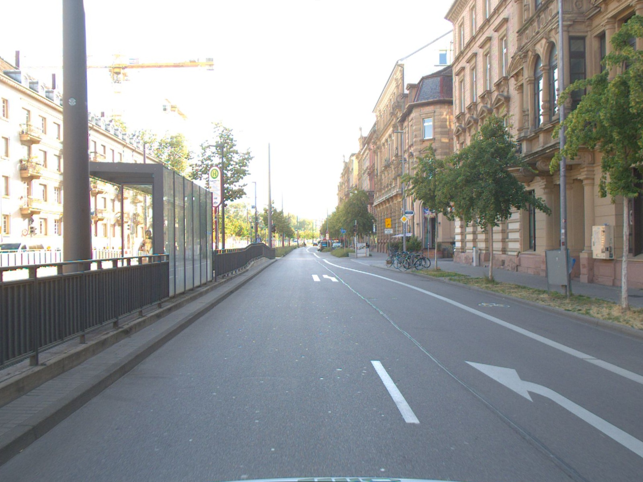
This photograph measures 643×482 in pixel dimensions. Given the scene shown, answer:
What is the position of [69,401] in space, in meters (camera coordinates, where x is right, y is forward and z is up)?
(-2.25, 5.78, -1.36)

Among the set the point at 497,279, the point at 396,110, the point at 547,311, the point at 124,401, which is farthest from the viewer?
the point at 396,110

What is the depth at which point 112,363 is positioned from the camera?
7.50 m

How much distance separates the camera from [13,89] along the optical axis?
5683 centimetres

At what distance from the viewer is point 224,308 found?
15.0 m

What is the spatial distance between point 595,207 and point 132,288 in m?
17.3

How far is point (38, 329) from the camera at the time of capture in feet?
21.1

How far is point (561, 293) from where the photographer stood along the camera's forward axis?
57.3ft

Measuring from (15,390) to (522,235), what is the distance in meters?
27.1

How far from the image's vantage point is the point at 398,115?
67.4m

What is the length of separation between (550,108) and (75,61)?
18.8m

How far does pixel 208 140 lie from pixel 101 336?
18079mm

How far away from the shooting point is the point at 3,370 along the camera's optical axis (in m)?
5.60

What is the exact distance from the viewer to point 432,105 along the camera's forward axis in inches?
2281

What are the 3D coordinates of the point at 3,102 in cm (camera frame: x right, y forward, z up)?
(-2735, 5546, 1134)

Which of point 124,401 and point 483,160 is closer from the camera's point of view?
point 124,401

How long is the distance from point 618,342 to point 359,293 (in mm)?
10459

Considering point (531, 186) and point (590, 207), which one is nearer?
point (590, 207)

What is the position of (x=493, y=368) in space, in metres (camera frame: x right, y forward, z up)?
(2.19, 8.30, -1.54)

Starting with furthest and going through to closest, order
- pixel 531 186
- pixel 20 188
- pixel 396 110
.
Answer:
pixel 396 110
pixel 20 188
pixel 531 186

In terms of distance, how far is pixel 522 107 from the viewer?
29.6m

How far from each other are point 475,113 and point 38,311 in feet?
113

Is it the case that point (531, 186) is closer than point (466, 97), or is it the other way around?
point (531, 186)
